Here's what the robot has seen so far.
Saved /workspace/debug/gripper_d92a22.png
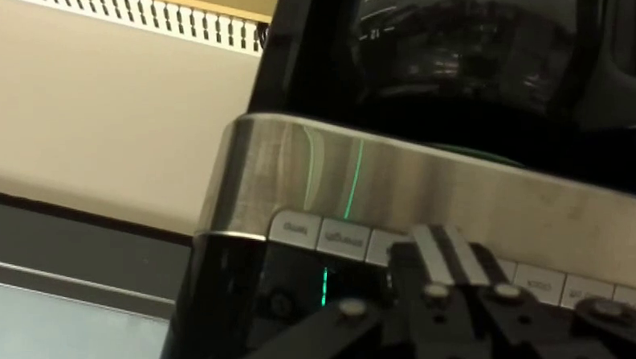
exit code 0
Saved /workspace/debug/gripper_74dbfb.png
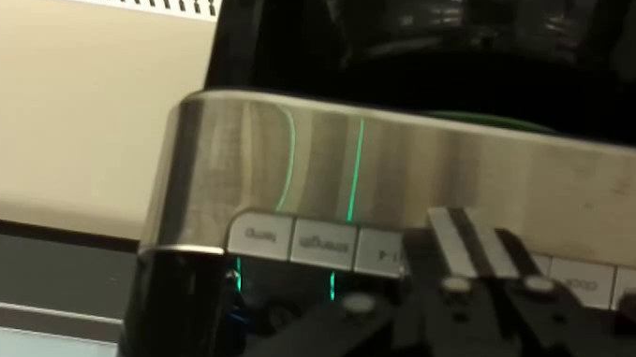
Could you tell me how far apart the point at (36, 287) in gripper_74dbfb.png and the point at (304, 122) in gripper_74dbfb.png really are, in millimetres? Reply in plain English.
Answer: About 382 mm apart.
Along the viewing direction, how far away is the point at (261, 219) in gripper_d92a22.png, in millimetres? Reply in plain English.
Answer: Depth: 196 mm.
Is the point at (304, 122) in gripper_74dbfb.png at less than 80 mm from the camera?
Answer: no
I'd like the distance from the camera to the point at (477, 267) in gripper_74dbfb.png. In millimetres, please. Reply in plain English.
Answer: It's 139 mm away.
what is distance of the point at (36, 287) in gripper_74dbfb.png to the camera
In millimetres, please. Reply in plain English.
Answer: Looks like 500 mm.
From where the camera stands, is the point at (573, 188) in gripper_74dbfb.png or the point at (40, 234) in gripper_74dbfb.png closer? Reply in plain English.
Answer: That would be the point at (573, 188) in gripper_74dbfb.png.
